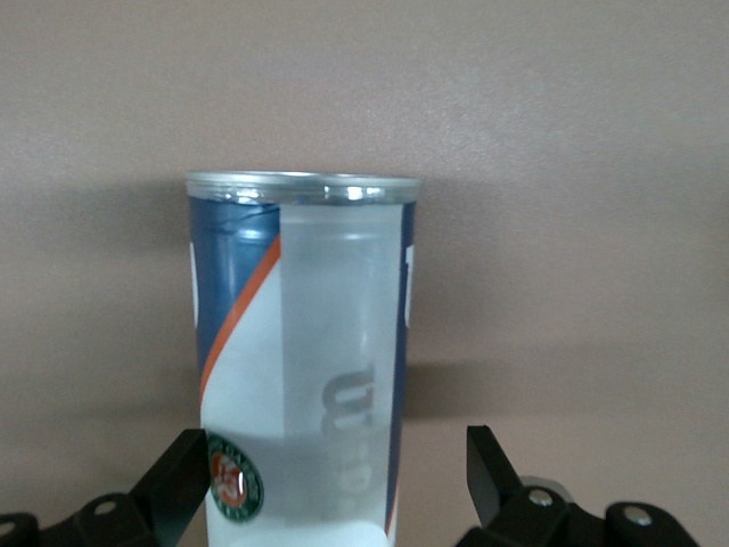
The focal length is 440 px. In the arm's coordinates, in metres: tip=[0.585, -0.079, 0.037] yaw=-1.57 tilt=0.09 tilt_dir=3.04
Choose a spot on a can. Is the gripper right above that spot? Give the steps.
Can: at (302, 342)
Where the gripper would land: (338, 435)
Gap right in the image: about -0.007 m
Gap up in the image: about 0.047 m
Image right, in the arm's axes = (cos(yaw), sin(yaw)) = (cos(-1.57), sin(-1.57)) = (0.001, -1.000)
Image up, in the arm's axes = (-sin(yaw), cos(yaw)) = (1.000, 0.001)
Move = gap right * image right + gap up * image up = -0.007 * (0.001, -1.000) + 0.047 * (1.000, 0.001) = (0.047, 0.007) m
New position = tip + move = (0.585, -0.079) + (0.047, 0.007) = (0.632, -0.072) m
Distance to move = sqrt(0.047^2 + 0.007^2) = 0.048 m
Lined up (within 0.02 m)? 0.048 >= 0.02, so no
